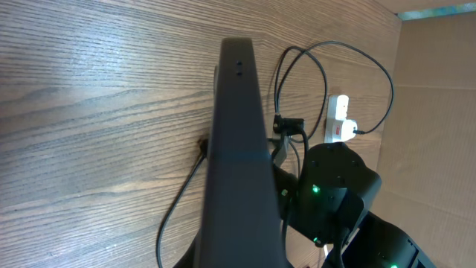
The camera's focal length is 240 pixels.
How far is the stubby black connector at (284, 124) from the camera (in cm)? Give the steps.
True size ≈ 4.1 cm
Opposite edges: (274, 123), (303, 128)
Size in the image = sqrt((303 - 274)^2 + (128 - 123)^2) = 29 px
Distance from the camera = focal length * true size / size in the image = 240 * 4.1 / 29 = 33.9 cm
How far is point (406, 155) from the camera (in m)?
0.826
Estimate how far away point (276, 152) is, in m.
0.335
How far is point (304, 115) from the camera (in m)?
0.541
